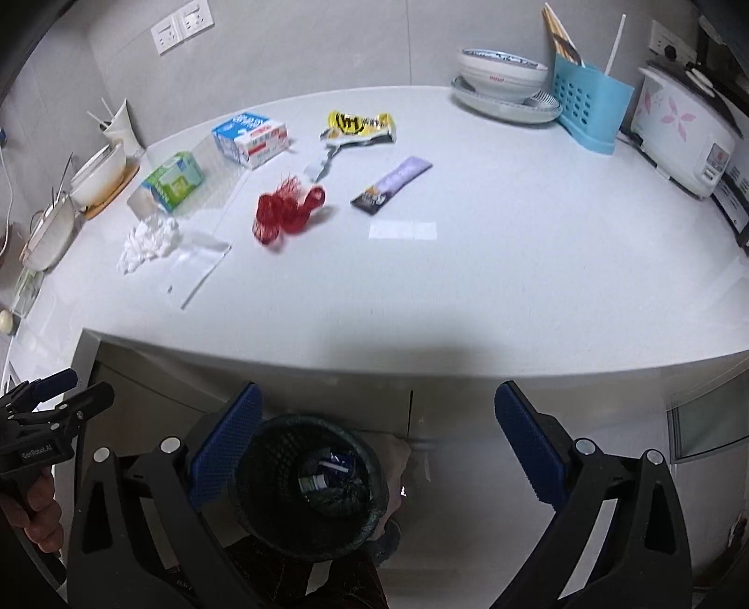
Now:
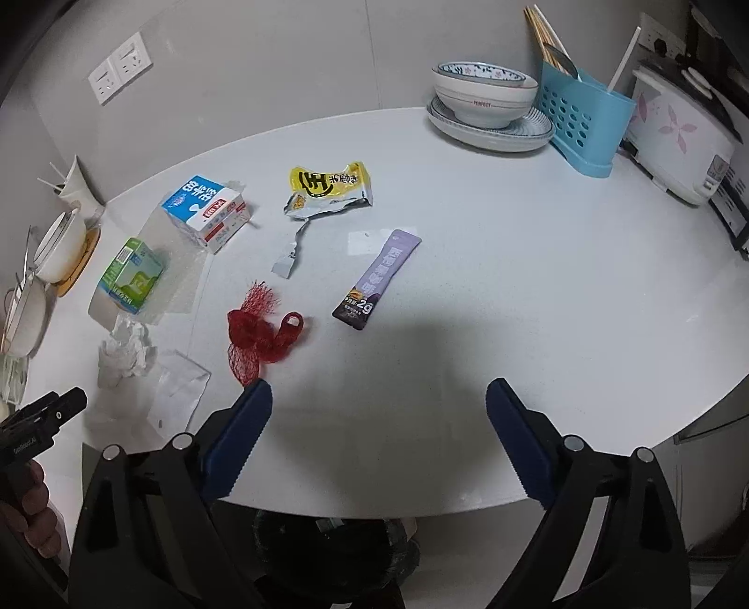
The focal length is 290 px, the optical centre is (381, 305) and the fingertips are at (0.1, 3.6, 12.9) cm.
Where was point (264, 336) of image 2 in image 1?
[290, 205]
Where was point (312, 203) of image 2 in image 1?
[344, 137]
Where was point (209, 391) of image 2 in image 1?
[226, 259]
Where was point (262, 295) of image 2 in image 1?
[292, 186]
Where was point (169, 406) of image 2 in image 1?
[184, 274]
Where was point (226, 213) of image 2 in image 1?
[270, 136]
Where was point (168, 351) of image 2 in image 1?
[194, 233]
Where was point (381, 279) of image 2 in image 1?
[394, 183]
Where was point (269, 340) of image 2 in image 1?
[293, 210]
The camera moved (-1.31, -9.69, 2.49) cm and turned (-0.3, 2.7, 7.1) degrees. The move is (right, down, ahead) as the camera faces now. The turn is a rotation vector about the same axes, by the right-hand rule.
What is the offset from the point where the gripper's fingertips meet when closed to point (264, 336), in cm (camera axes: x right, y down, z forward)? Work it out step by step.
In image 1: (290, 205)
Lens distortion: too large to triangulate
Estimated depth ≈ 19.7 cm
Right of the camera ≈ -8.5 cm
Down from the camera ≈ 2.2 cm
From the fingertips = (right, down, depth) - fingertips = (-8.5, 2.2, 19.7) - (0.1, 3.6, 12.9) = (-8.6, -1.4, 6.8) cm
Between the fingers? no
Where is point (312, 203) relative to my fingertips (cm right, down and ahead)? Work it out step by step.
In image 1: (344, 137)
Lens distortion: too large to triangulate
Estimated depth ≈ 29.1 cm
Right of the camera ≈ -7.4 cm
Down from the camera ≈ -11.0 cm
From the fingertips = (right, down, depth) - fingertips = (-7.4, -11.0, 29.1) - (0.1, 3.6, 12.9) = (-7.5, -14.6, 16.2) cm
Between the fingers? no
